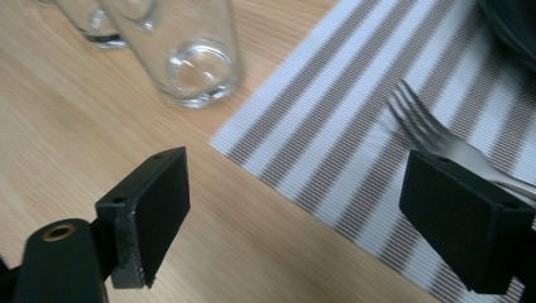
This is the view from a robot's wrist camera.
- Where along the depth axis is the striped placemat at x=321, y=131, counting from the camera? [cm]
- About 15.5cm.
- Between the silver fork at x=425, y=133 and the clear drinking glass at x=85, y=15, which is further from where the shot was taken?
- The clear drinking glass.
